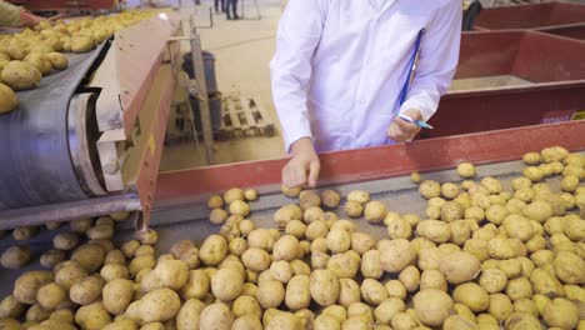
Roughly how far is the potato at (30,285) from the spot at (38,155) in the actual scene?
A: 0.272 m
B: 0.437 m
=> A: 0.272 m
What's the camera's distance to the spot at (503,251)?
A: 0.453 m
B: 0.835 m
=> B: 0.835 m
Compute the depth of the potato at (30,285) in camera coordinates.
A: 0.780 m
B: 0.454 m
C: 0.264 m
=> A: 0.780 m
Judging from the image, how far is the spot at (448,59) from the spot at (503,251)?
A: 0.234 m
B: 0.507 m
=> B: 0.507 m
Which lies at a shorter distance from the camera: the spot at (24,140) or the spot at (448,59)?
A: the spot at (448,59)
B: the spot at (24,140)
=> B: the spot at (24,140)
